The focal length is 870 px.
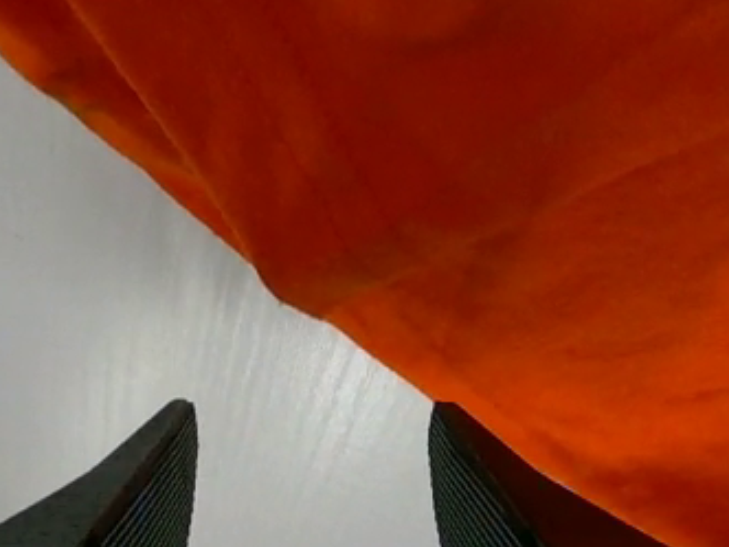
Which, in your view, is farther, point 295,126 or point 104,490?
point 295,126

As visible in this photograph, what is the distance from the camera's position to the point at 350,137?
13.1 centimetres

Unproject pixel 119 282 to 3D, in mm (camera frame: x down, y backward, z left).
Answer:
(2, -164, 47)

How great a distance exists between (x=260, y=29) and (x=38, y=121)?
0.045 metres

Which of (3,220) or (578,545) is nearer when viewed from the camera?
(578,545)

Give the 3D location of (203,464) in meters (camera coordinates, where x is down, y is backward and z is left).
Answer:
(0.045, -0.202, 0.038)

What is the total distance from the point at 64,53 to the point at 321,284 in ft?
0.176

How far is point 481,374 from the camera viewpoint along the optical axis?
163 millimetres

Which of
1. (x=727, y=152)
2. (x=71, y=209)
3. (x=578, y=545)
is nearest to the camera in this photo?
(x=578, y=545)

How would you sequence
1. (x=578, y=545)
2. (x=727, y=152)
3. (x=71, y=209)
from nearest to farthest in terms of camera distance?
1. (x=578, y=545)
2. (x=727, y=152)
3. (x=71, y=209)

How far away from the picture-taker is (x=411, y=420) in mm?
177

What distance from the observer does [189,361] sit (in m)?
0.176

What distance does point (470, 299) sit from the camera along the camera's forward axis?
151mm

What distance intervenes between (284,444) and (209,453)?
20 mm

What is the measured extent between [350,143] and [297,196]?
0.039 ft

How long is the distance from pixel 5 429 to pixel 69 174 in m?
0.088

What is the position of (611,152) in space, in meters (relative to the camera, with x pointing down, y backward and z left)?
(-0.017, -0.126, -0.035)

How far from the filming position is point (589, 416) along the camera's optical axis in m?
0.166

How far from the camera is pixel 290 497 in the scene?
0.205 meters

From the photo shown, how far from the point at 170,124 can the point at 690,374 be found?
9.9cm

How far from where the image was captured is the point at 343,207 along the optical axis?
0.138 meters

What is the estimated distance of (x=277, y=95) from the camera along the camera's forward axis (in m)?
0.127

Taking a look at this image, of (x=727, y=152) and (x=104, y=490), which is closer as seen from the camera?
(x=104, y=490)
